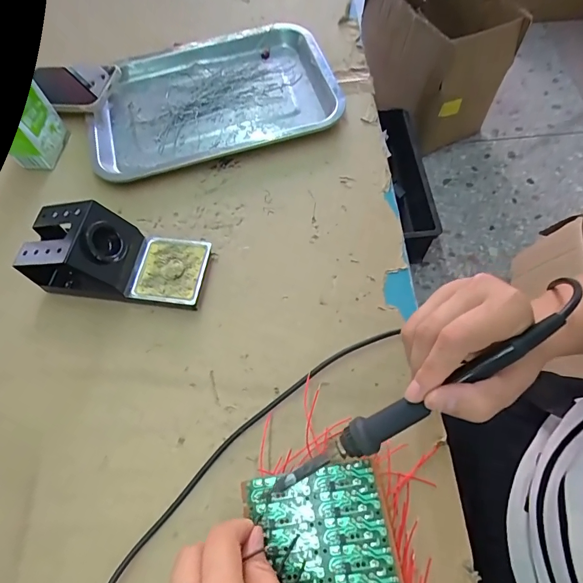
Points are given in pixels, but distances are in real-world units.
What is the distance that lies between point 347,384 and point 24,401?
0.982 ft

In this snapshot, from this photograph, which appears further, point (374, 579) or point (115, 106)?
point (115, 106)

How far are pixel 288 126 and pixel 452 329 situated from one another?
1.212 ft

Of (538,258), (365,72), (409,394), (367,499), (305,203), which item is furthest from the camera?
(538,258)

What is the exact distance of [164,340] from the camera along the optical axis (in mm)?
387

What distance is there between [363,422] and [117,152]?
43.6 centimetres

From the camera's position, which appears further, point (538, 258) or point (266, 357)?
point (538, 258)

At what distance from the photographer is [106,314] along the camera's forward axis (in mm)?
401

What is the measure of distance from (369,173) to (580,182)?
1307mm

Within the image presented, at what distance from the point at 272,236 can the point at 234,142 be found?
0.474 feet

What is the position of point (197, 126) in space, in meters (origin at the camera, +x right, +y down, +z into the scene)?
(-0.118, -0.205, 0.497)

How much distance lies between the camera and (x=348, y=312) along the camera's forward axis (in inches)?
15.20

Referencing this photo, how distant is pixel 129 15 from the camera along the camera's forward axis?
52.8cm

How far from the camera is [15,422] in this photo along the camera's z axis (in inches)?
14.41

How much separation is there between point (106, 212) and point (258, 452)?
0.849 ft

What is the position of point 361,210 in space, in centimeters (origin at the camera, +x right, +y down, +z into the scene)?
(7.6, -8.8, 43.5)

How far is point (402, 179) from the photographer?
1186 mm

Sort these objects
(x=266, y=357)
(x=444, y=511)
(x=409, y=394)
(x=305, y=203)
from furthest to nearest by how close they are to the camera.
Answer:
(x=305, y=203) > (x=266, y=357) > (x=444, y=511) > (x=409, y=394)

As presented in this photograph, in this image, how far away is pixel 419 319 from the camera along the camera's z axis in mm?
251

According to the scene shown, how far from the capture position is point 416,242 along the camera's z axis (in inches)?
44.41

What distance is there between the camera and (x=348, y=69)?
0.530 metres

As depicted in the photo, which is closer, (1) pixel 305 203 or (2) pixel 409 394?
(2) pixel 409 394

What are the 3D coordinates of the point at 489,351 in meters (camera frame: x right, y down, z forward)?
(0.115, 0.035, 0.231)
